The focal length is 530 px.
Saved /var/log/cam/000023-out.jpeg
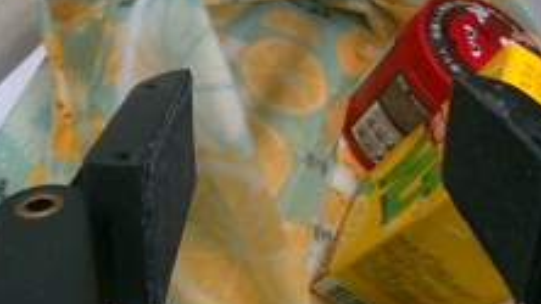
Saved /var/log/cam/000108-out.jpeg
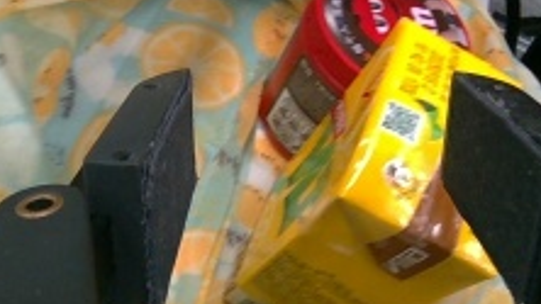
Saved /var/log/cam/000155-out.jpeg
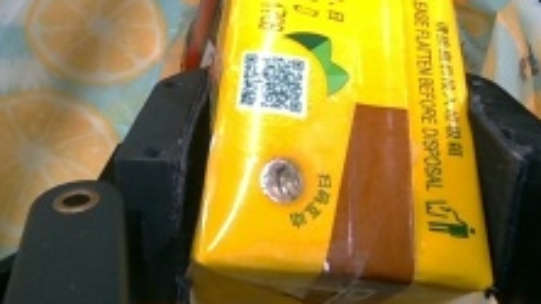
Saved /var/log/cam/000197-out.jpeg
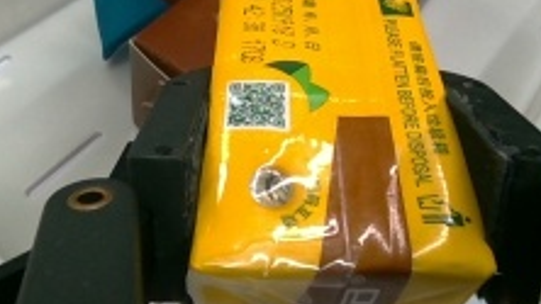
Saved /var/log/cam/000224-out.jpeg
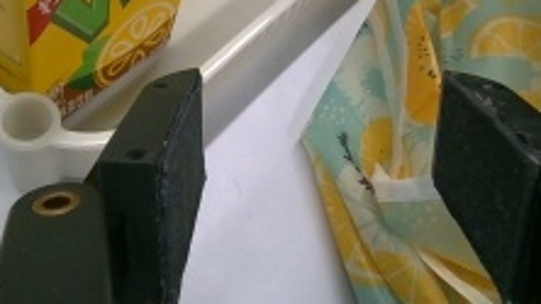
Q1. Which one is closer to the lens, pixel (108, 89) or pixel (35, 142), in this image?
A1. pixel (35, 142)

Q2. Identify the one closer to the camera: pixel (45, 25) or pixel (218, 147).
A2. pixel (45, 25)

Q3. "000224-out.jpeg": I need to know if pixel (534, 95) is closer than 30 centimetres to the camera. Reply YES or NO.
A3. YES

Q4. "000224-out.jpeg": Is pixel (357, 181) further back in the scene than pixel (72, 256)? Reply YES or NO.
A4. YES

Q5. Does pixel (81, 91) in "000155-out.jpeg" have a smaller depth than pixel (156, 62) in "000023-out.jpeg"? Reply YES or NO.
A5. NO

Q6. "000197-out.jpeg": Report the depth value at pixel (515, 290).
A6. about 7.8 centimetres

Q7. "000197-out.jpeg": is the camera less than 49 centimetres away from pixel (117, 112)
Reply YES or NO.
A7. YES

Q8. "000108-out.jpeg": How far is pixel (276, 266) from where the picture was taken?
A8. about 15.7 centimetres

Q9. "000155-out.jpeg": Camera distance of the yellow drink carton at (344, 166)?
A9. about 7.9 centimetres

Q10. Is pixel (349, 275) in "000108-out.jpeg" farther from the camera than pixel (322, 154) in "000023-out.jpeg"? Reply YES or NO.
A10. NO

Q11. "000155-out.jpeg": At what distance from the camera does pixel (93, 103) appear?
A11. about 18.2 centimetres

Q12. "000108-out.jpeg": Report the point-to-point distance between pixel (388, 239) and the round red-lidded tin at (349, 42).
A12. about 8.5 centimetres

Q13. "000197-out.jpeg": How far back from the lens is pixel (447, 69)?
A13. about 25.4 centimetres

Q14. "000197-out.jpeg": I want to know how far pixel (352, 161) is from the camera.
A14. about 7.7 centimetres

